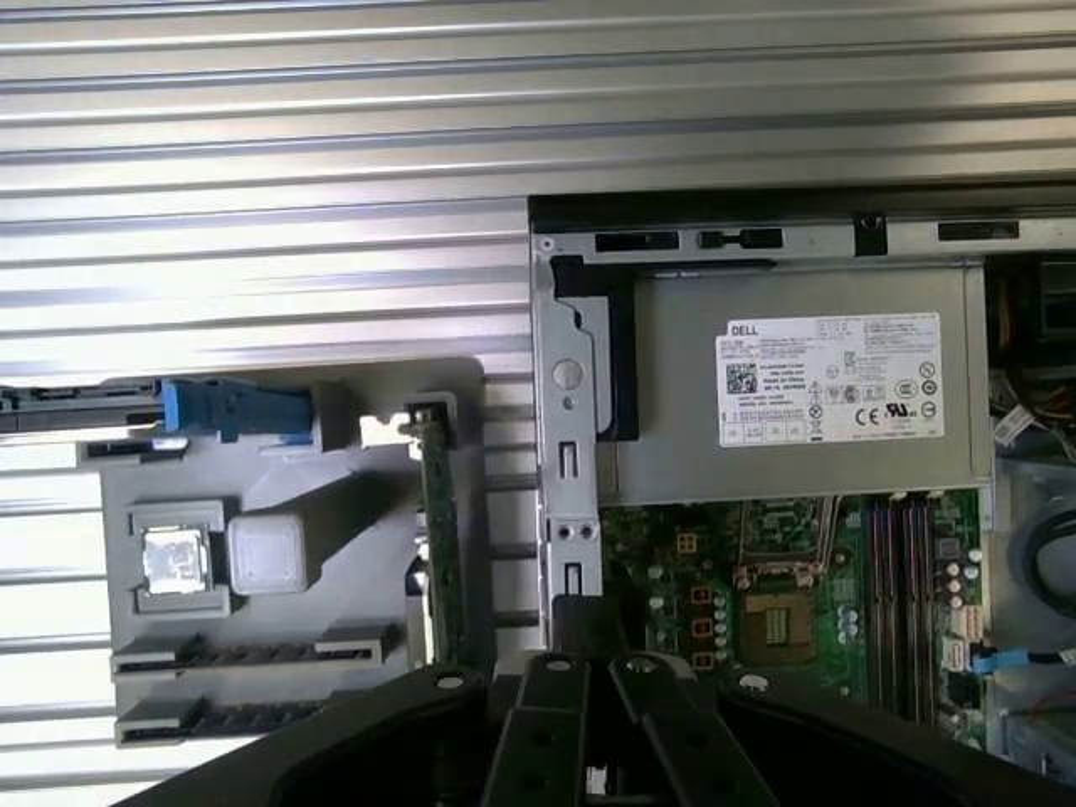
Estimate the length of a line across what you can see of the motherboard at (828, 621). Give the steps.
True size ~ 18.7 cm
Opposite edges: (639, 627), (982, 617)
Size in the image = sqrt((982 - 639)**2 + (627 - 617)**2) = 343 px
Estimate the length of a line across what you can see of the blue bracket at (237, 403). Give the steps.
True size ~ 2.1 cm
Opposite edges: (237, 382), (237, 436)
Size in the image = 436 - 382 = 54 px
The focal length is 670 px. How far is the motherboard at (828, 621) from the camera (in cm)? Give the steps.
Depth = focal length * true size / size in the image = 670 * 18.7 / 343 = 36.5 cm
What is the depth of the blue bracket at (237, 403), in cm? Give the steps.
Depth = focal length * true size / size in the image = 670 * 2.1 / 54 = 26.1 cm
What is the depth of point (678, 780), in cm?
7.9
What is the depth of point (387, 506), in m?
0.371
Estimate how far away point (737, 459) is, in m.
0.225
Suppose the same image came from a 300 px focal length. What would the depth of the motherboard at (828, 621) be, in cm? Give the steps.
Depth = focal length * true size / size in the image = 300 * 18.7 / 343 = 16.4 cm
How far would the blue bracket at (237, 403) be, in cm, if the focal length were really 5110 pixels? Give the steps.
Depth = focal length * true size / size in the image = 5110 * 2.1 / 54 = 198.7 cm
